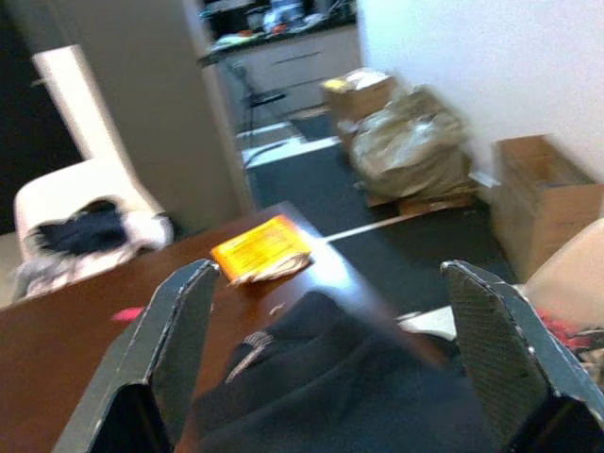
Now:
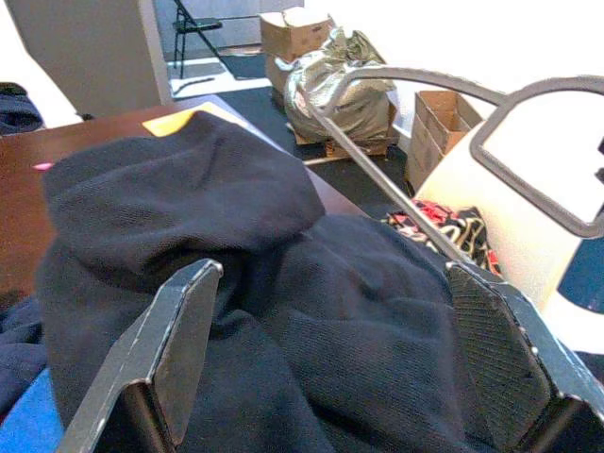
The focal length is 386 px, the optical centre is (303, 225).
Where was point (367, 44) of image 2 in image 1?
[432, 99]
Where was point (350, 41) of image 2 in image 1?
[413, 97]
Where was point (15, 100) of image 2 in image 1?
[107, 218]
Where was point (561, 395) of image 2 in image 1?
on the gripper
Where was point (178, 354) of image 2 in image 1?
on the gripper
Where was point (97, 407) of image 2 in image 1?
on the gripper
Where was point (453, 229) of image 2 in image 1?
hidden
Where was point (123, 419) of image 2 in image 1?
on the gripper
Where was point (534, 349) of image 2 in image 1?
on the gripper
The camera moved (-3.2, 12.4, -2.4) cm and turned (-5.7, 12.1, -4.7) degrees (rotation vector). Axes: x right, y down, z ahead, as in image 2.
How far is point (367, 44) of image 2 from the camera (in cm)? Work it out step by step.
In image 1: (432, 99)
Lens distortion: small
Without the rotation = (432, 99) rotated by (5.7, -12.1, 4.7) degrees = (360, 70)
Disparity in y = 70 − 44 = 26 px
Pixels from centre = 70 − 225 = -155 px
Depth = (focal length × move down − pixels from centre × move ahead) ÷ disparity = (386 × 12.4 − (-155) × (-2.4)) ÷ 26 = (4786.4 − 372) ÷ 26 = 4414.4 ÷ 26 = 169.8 cm
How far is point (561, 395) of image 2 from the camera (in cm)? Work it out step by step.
In image 1: it moves with the camera, so can't triangulate
Depth ≈ 6.5 cm
